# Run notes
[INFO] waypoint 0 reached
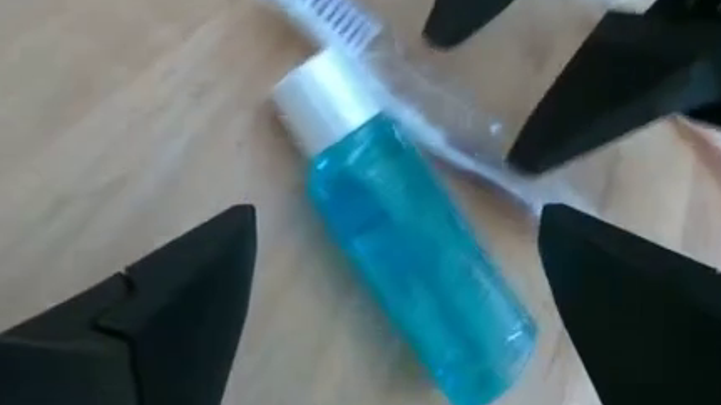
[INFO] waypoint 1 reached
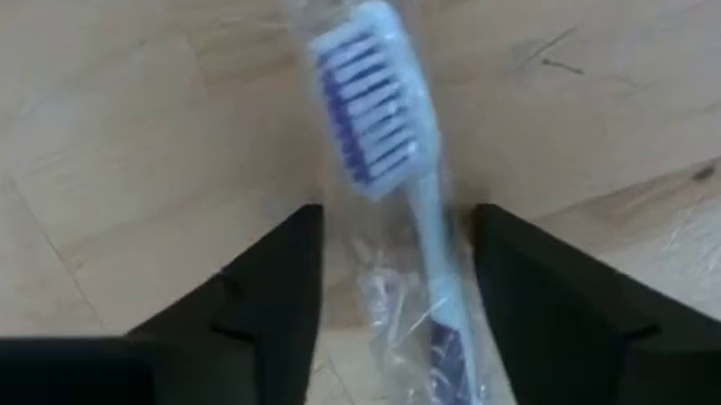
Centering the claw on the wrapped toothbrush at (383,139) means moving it 0 centimeters left and 2 centimeters up.
